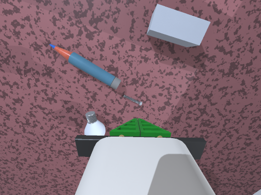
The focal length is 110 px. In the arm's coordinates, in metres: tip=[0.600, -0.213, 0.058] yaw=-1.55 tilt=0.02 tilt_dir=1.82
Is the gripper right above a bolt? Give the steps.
Bolt: pixel (133, 100)
Spot straight below the gripper: (136, 102)
Error right in the image ≈ -0.006 m
Error up in the image ≈ 0.006 m
Image right, in the arm's axes = (cos(yaw), sin(yaw)) = (cos(-1.55), sin(-1.55)) = (0.021, -1.000)
Image up, in the arm's axes = (-sin(yaw), cos(yaw)) = (1.000, 0.021)
Move = error right · image right + error up · image up = -0.006 · (0.021, -1.000) + 0.006 · (1.000, 0.021) = (0.006, 0.006) m
Goal = tip + move = (0.600, -0.213) + (0.006, 0.006) = (0.606, -0.207) m
Length of the move = √(0.006² + 0.006²) = 0.008 m
Lined up (within 0.02 m)? 0.008 < 0.02, so yes
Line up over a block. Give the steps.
Block: pixel (177, 27)
Spot straight below the gripper: (136, 102)
Error right in the image ≈ 0.042 m
Error up in the image ≈ 0.114 m
Image right, in the arm's axes = (cos(yaw), sin(yaw)) = (cos(-1.55), sin(-1.55)) = (0.021, -1.000)
Image up, in the arm's axes = (-sin(yaw), cos(yaw)) = (1.000, 0.021)
Move = error right · image right + error up · image up = 0.042 · (0.021, -1.000) + 0.114 · (1.000, 0.021) = (0.115, -0.040) m
Goal = tip + move = (0.600, -0.213) + (0.115, -0.040) = (0.715, -0.253) m
Length of the move = √(0.115² + (-0.040)²) = 0.122 m
Lined up before moving (within 0.02 m)? 0.122 ≥ 0.02, so no
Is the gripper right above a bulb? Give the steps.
Bulb: pixel (94, 125)
Spot straight below the gripper: (136, 102)
Error right in the image ≈ -0.073 m
Error up in the image ≈ -0.035 m
Image right, in the arm's axes = (cos(yaw), sin(yaw)) = (cos(-1.55), sin(-1.55)) = (0.021, -1.000)
Image up, in the arm's axes = (-sin(yaw), cos(yaw)) = (1.000, 0.021)
Move = error right · image right + error up · image up = -0.073 · (0.021, -1.000) + (-0.035) · (1.000, 0.021) = (-0.037, 0.072) m
Goal = tip + move = (0.600, -0.213) + (-0.037, 0.072) = (0.563, -0.141) m
Length of the move = √((-0.037)² + 0.072²) = 0.081 m
Lined up (within 0.02 m)? 0.081 ≥ 0.02, so no
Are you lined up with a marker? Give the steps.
Marker: pixel (88, 67)
Spot straight below the gripper: (136, 102)
Error right in the image ≈ -0.075 m
Error up in the image ≈ 0.063 m
Image right, in the arm's axes = (cos(yaw), sin(yaw)) = (cos(-1.55), sin(-1.55)) = (0.021, -1.000)
Image up, in the arm's axes = (-sin(yaw), cos(yaw)) = (1.000, 0.021)
Move = error right · image right + error up · image up = -0.075 · (0.021, -1.000) + 0.063 · (1.000, 0.021) = (0.061, 0.076) m
Goal = tip + move = (0.600, -0.213) + (0.061, 0.076) = (0.661, -0.137) m
Length of the move = √(0.061² + 0.076²) = 0.097 m
Lined up (within 0.02 m)? 0.097 ≥ 0.02, so no
